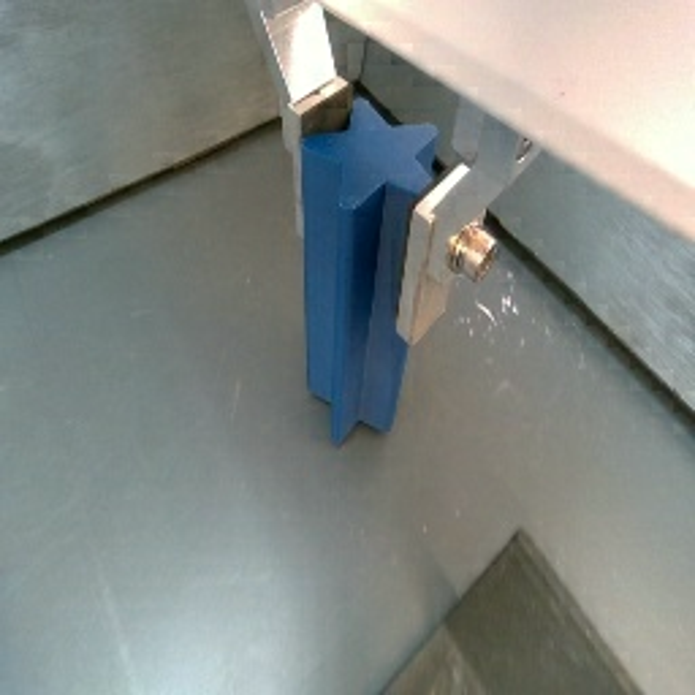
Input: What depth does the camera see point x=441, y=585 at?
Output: Roughly 172 mm.
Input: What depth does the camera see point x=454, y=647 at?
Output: Roughly 156 mm.
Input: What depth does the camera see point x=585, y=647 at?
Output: Roughly 132 mm.
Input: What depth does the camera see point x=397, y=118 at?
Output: Roughly 309 mm.
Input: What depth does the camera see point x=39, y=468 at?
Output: Roughly 185 mm.
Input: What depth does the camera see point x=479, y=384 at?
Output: Roughly 217 mm.
